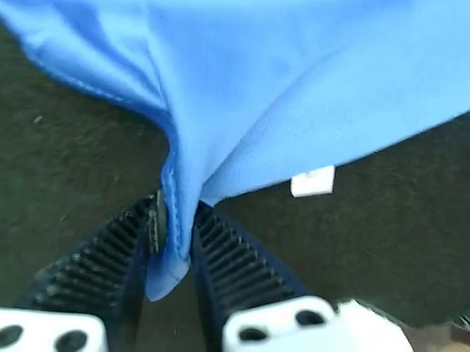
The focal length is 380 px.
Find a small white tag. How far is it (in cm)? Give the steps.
Position in the image: (311, 181)
Edges: (290, 185), (333, 179)
Span in pixels = √((333 - 290)² + (185 - 179)²) = 43 px
Physical span ≈ 1.9 cm
Distance from the camera = focal length · physical span / span in pixels = 380 · 1.9 / 43 = 16.8 cm
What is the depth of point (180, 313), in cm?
21.2
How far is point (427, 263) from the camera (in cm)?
19.2
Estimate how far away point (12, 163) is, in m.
0.169
